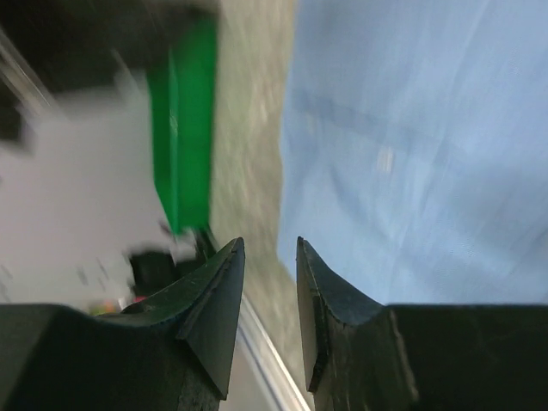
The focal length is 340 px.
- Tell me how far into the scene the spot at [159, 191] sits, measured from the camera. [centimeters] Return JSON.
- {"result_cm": 79.0}
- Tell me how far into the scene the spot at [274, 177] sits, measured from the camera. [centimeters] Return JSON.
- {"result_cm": 38.6}
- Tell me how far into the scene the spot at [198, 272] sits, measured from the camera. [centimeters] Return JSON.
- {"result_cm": 10.2}
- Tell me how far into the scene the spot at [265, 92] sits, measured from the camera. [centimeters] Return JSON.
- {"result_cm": 38.2}
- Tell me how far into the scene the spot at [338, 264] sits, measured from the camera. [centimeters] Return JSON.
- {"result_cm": 26.8}
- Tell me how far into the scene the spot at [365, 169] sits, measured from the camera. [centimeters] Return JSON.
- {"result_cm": 21.9}
